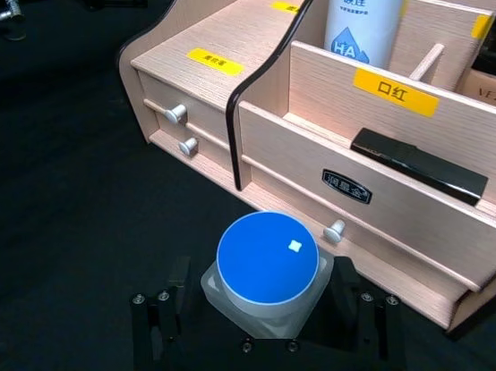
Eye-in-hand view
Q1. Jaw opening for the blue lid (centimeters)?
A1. 5.2 centimetres.

